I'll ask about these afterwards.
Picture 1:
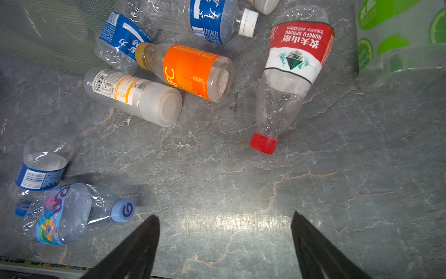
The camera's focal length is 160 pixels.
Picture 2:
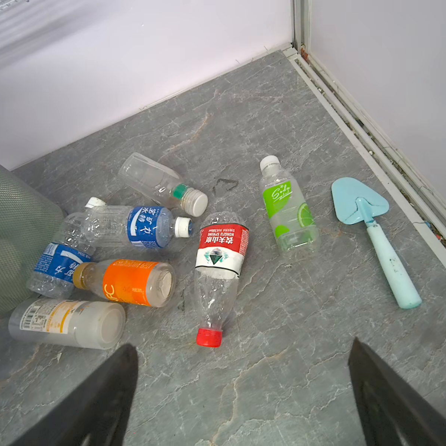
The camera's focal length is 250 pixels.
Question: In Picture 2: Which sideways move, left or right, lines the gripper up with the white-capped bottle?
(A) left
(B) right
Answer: (A)

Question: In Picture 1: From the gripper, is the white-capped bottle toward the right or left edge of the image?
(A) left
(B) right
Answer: (A)

